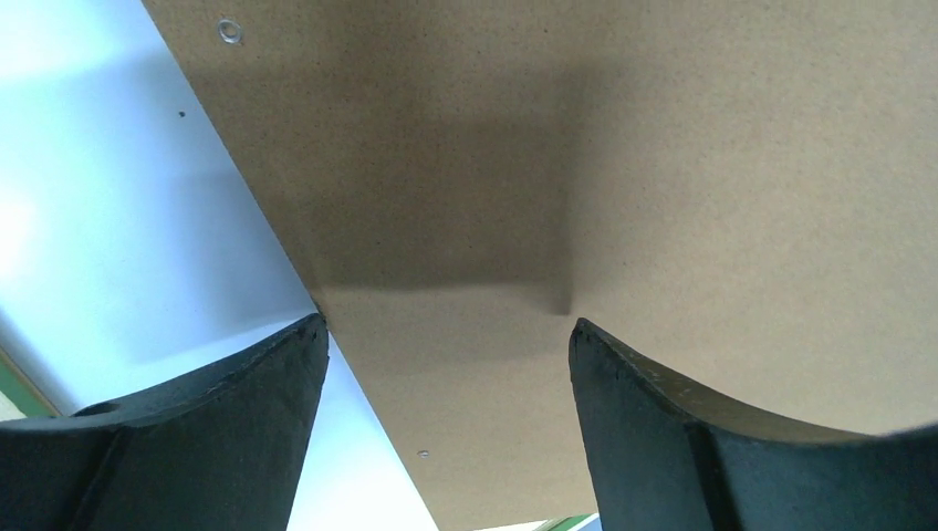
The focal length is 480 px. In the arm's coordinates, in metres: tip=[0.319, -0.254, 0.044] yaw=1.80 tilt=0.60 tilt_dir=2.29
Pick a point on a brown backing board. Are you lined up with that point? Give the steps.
Brown backing board: at (643, 165)
Spot straight below the gripper: (438, 313)
Offset right in the image ≈ 0.049 m
Offset up in the image ≈ 0.050 m
Image right, in the arm's axes = (cos(yaw), sin(yaw)) = (cos(1.80), sin(1.80)) = (-0.227, 0.974)
Image up, in the arm's axes = (-sin(yaw), cos(yaw)) = (-0.974, -0.227)
Move = offset right × image right + offset up × image up = 0.049 × (-0.227, 0.974) + 0.050 × (-0.974, -0.227) = (-0.060, 0.036) m
New position = tip + move = (0.319, -0.254) + (-0.060, 0.036) = (0.259, -0.218) m
Distance to move = √((-0.060)² + 0.036²) = 0.070 m
Lined up (within 0.02 m)? 0.070 ≥ 0.02, so no
